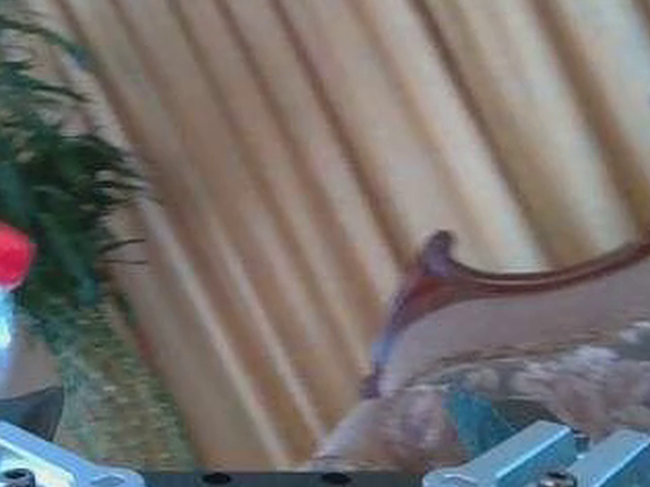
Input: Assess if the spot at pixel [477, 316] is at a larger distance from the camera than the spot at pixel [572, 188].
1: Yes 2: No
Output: 2
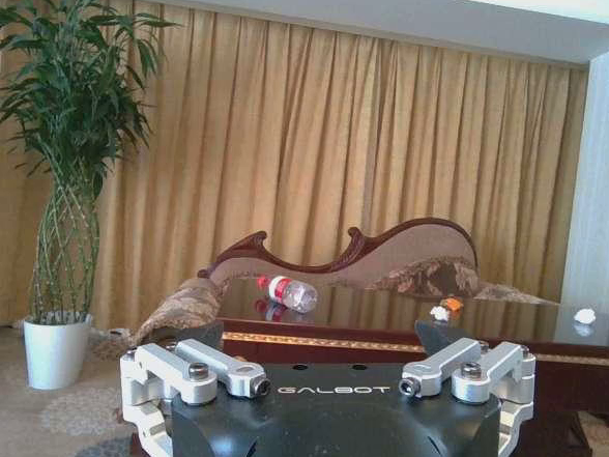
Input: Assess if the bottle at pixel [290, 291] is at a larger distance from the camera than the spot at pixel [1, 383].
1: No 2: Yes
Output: 1
